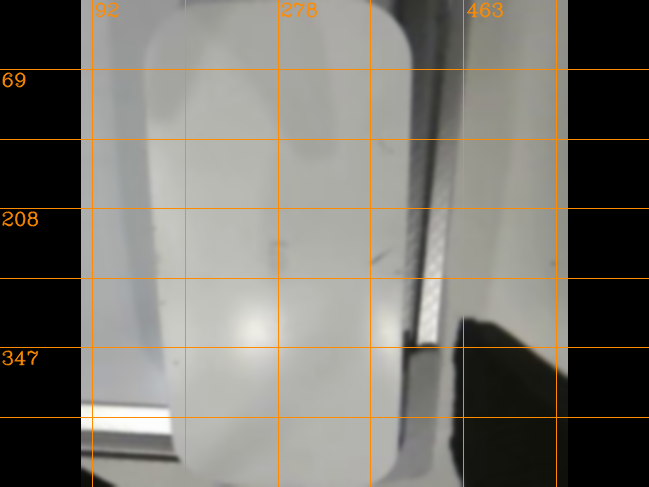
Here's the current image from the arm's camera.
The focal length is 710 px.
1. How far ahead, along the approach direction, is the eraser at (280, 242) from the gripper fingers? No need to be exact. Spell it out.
Fifty-seven millimetres
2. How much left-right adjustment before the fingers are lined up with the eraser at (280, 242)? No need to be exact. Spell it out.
Nine millimetres to the right
